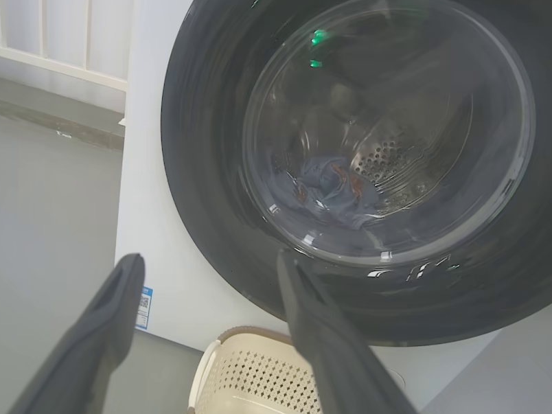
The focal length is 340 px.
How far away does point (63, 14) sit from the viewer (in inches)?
45.09

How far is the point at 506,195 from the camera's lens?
0.420m

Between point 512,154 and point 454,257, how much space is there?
0.135 meters

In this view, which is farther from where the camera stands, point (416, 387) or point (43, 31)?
point (43, 31)

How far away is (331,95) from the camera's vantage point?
1.403 ft

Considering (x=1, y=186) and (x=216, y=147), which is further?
(x=1, y=186)

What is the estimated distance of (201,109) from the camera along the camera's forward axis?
0.396 metres

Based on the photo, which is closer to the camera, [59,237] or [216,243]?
[216,243]

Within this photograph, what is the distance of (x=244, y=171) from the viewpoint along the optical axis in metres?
0.451

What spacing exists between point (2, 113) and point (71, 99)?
0.283 m

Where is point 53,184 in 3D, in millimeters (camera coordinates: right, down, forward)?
(-700, -74, 962)

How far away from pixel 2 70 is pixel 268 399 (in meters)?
1.686

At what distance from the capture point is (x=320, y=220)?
52.4cm

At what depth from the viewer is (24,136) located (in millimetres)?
1163

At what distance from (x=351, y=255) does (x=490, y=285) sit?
0.540ft

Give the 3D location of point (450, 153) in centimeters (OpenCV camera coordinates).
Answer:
(21.4, -6.5, 45.3)

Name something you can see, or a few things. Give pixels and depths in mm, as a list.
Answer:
- clothes [330,188]: 523 mm
- basket [226,380]: 571 mm
- white railing [1,14]: 1133 mm
- door [207,133]: 411 mm

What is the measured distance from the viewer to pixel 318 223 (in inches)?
20.46
